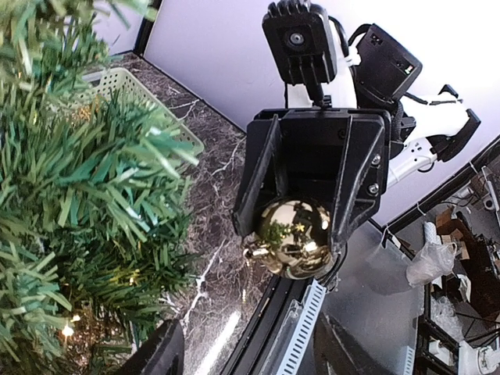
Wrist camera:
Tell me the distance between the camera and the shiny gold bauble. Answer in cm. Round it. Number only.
13
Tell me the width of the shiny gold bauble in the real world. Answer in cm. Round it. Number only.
4
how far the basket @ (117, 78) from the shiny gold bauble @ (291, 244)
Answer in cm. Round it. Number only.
58
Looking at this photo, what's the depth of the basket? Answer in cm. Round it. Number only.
54
